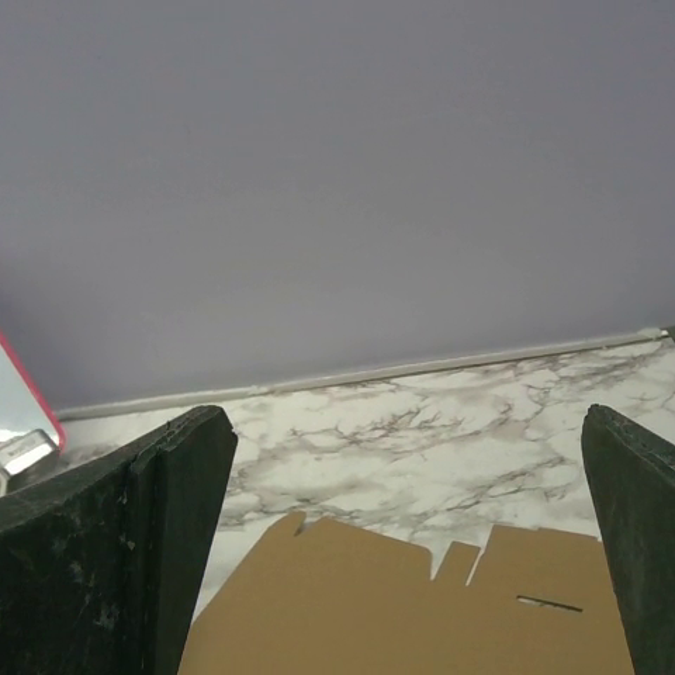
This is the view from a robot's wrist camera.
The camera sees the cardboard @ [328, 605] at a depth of 0.49 metres.
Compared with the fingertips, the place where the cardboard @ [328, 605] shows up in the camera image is lower.
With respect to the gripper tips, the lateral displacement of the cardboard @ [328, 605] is 0.07 metres left.
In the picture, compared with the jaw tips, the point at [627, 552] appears lower.
